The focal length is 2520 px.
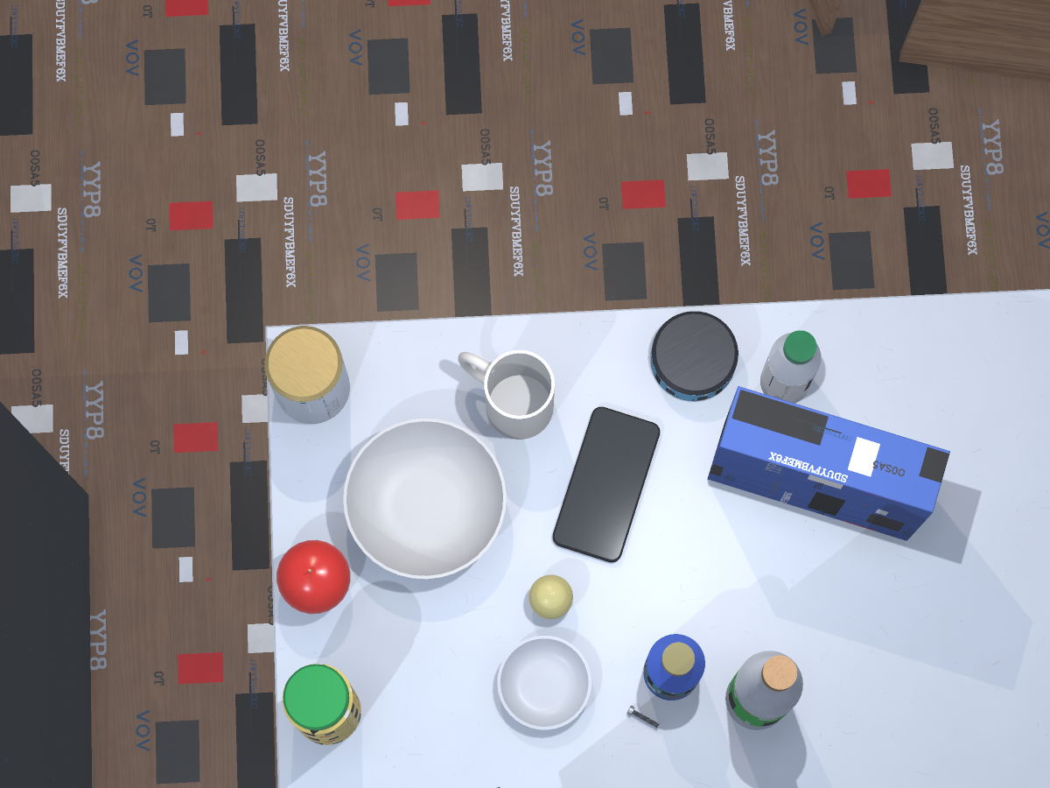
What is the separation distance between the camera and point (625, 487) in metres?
2.464

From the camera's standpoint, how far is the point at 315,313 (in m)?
3.446

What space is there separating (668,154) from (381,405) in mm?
1116

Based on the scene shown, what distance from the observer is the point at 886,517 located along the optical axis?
238.6 cm

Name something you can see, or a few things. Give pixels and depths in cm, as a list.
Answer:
- bolt (642, 716): 241.6 cm
- can (307, 374): 238.4 cm

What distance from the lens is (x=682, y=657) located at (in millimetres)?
2319

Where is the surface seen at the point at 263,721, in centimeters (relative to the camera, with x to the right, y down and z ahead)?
(-34.5, 43.1, 332.6)

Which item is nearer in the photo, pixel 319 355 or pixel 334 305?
pixel 319 355

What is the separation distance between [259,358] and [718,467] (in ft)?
3.836

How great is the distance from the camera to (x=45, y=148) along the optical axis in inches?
137.72

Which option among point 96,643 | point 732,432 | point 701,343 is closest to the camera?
point 732,432

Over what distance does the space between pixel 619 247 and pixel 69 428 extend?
78.9cm

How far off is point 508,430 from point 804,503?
295mm

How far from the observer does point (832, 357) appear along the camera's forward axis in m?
2.500

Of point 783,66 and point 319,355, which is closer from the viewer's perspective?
point 319,355

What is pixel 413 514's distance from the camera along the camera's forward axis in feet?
8.078

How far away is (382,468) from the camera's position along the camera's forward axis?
2.463 meters

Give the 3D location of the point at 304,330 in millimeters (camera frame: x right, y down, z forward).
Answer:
(-209, -60, 2393)
